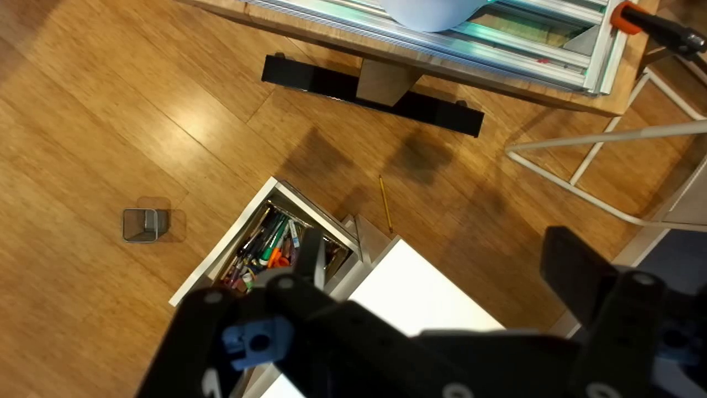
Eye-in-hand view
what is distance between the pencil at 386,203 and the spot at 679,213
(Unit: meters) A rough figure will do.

1.0

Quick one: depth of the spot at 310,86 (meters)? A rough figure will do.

1.2

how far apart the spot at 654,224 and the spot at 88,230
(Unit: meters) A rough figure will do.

1.9

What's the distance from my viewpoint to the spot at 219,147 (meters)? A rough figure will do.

1.3

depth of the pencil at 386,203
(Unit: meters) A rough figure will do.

1.3

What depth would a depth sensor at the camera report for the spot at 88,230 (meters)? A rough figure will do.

1.3

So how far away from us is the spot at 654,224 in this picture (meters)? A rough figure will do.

1.4

